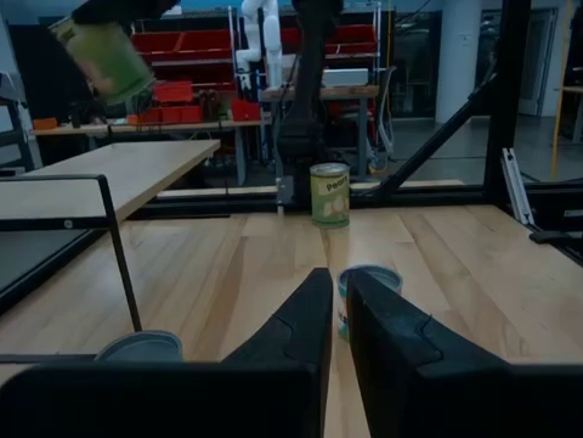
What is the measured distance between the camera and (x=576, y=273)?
482 millimetres

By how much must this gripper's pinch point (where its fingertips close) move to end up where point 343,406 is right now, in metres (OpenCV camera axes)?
(0.027, 0.132, 0.205)

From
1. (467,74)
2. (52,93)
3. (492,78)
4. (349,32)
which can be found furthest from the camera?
(467,74)

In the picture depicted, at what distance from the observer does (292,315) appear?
7.6 centimetres

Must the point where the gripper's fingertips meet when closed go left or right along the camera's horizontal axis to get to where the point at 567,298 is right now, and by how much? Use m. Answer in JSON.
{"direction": "right", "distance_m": 0.301}

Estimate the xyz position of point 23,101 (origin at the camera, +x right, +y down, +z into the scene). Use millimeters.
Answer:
(-2394, -1049, 3613)

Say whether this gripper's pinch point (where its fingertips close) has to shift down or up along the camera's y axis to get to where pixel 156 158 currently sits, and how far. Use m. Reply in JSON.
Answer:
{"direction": "up", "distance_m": 0.104}

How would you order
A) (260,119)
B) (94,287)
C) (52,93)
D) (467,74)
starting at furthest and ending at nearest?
(467,74) > (52,93) > (260,119) > (94,287)

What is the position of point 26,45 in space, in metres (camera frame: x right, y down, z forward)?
(-2.540, -1.659, 3.872)

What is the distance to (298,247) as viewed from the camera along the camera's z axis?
0.611 m

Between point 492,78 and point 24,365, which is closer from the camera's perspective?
point 24,365

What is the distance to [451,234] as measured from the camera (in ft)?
2.041

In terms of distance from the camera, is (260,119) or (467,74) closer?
(260,119)

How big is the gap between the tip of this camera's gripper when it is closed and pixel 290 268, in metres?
0.440

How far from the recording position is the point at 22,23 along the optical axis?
402.6 centimetres

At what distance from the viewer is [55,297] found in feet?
1.678

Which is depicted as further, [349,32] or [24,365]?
[349,32]

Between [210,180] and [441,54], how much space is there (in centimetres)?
314.1

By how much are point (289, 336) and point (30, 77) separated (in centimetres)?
478.3

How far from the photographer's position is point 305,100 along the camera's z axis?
2.344 ft

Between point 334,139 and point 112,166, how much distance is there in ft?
9.462

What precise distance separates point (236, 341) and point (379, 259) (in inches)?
9.67

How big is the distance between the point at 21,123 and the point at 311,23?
3862 millimetres

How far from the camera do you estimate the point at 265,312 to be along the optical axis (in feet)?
1.470

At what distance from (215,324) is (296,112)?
428 mm

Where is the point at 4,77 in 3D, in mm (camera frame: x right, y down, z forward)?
(-2515, -1241, 3549)

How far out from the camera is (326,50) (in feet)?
2.402
